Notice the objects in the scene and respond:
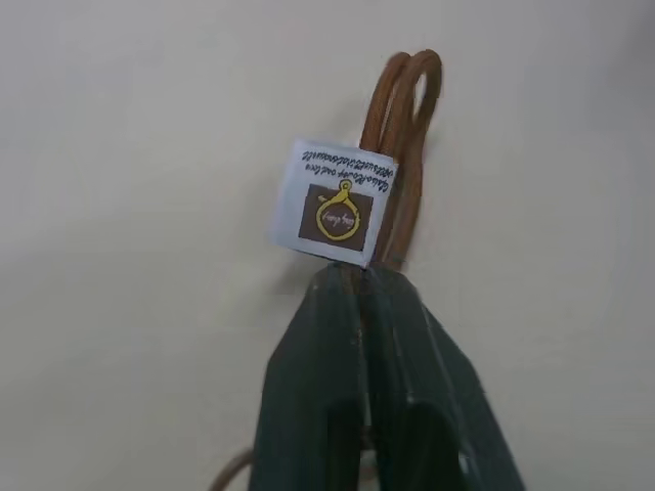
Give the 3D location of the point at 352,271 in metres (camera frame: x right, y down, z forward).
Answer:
(0.006, 0.006, 0.093)

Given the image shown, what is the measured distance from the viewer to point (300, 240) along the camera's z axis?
0.102 m

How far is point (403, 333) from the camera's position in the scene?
0.217 ft

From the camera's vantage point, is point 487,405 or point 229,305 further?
point 229,305

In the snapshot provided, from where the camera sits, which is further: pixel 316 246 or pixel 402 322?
pixel 316 246

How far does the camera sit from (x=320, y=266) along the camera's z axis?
0.365 feet

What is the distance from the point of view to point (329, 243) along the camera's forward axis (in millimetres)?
102

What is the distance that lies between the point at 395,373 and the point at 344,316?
0.014 meters

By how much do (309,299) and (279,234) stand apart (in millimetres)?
28

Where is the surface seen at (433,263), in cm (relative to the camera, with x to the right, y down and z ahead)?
(2.9, 0.4, 10.9)

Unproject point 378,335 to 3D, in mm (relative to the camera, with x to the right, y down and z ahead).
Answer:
(9, 15, 69)

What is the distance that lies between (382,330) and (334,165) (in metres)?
0.048

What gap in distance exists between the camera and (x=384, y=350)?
6.5 cm

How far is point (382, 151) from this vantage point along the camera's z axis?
0.113m

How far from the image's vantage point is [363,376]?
0.195 ft

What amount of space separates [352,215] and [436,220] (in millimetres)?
28

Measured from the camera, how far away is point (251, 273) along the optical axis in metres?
0.111

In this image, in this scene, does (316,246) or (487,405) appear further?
(316,246)

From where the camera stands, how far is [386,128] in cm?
11.5

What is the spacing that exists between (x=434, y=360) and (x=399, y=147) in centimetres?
7.0
